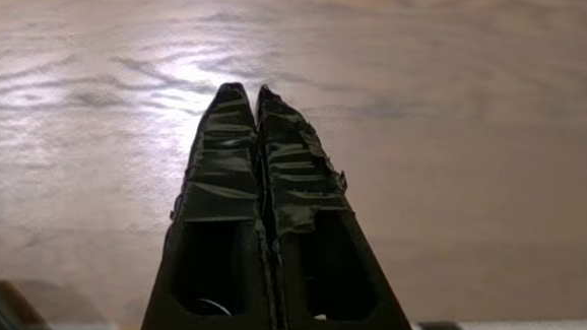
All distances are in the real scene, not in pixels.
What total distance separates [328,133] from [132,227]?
0.770 ft

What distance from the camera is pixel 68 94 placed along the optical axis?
69.0 centimetres

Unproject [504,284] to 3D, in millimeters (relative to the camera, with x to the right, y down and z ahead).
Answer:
(213, 123, 718)

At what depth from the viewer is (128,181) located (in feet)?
2.254

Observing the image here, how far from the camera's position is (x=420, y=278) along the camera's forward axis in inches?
27.89

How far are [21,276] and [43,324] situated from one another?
0.055 meters

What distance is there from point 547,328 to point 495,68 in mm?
277

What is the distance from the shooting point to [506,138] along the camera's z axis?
75.3 centimetres

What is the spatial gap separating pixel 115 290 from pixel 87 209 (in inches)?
3.58

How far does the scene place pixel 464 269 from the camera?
716 mm

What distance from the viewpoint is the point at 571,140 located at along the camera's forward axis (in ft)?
2.505

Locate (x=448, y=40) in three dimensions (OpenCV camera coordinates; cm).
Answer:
(16.6, -13.8, 75.0)

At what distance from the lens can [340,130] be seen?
724mm

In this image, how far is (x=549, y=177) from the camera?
75.8 centimetres

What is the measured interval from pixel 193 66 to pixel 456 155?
0.989 ft

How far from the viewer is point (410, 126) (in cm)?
73.6

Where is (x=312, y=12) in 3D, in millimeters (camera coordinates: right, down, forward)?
(18, -169, 733)
